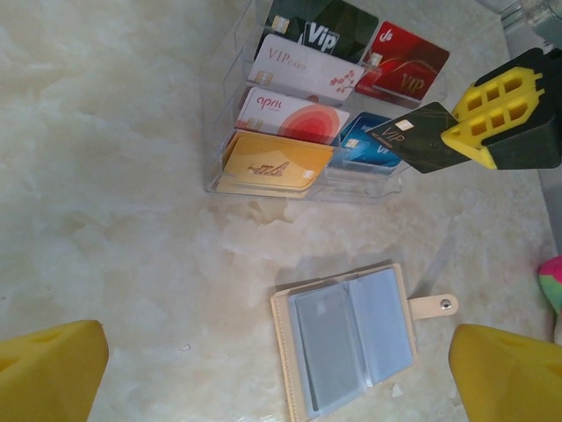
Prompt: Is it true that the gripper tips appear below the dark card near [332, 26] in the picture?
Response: Yes.

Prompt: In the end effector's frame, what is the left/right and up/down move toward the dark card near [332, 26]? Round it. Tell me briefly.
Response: Go 4 centimetres to the right and 8 centimetres up.

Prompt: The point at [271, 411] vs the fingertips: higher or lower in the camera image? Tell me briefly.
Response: In the camera image, the point at [271, 411] appears lower than the fingertips.

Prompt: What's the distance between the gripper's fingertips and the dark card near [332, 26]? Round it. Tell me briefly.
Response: Around 22 centimetres, I'd say.

